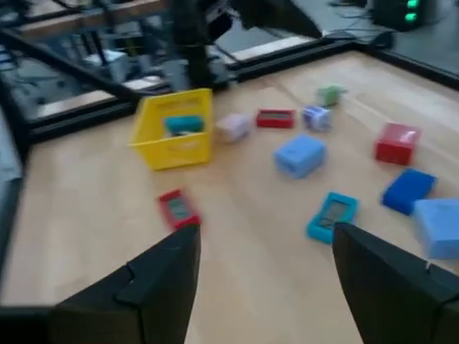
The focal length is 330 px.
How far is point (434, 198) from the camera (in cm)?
37.5
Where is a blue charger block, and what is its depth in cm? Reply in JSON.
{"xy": [452, 238], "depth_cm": 29.9}
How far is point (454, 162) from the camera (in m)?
0.419
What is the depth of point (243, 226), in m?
0.384
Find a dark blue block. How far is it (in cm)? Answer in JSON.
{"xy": [409, 188], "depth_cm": 37.1}
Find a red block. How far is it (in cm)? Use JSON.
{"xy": [400, 135], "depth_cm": 43.2}
